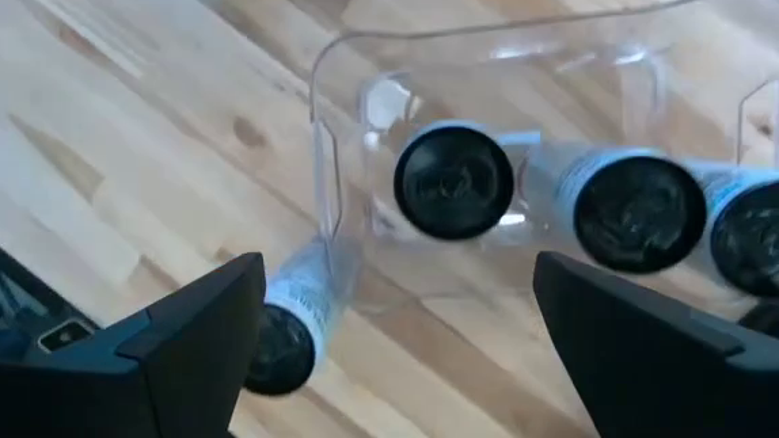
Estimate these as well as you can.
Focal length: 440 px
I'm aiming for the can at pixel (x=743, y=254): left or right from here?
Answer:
right
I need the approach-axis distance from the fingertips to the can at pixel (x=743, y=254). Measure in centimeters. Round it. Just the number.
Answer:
7
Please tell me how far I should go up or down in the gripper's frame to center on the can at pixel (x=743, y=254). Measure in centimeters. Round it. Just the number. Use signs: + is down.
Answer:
3
